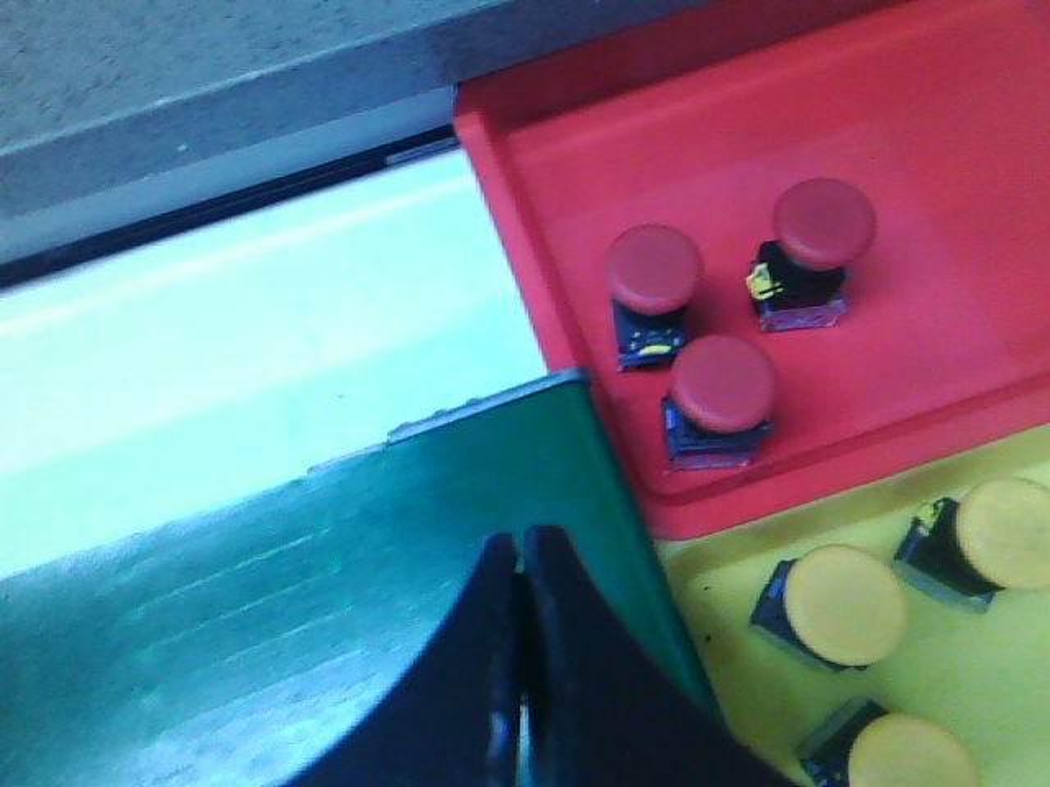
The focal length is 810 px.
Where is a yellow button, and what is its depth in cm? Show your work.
Pixel: (844, 597)
Endpoints: (785, 605), (904, 605)
Size in pixels = 904 - 785 = 119 px
True size ≈ 3.7 cm
Depth = focal length × true size / size in pixels = 810 × 3.7 / 119 = 25.2 cm
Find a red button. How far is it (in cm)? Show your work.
Pixel: (724, 381)
Endpoints: (671, 383), (773, 383)
Size in pixels = 773 - 671 = 102 px
True size ≈ 3.6 cm
Depth = focal length × true size / size in pixels = 810 × 3.6 / 102 = 28.6 cm
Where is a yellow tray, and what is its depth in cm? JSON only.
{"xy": [968, 671], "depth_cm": 32.2}
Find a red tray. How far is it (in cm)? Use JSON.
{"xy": [916, 102], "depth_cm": 41.4}
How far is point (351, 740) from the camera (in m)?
0.067
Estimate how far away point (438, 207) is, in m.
0.421
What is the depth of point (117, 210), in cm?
40.8
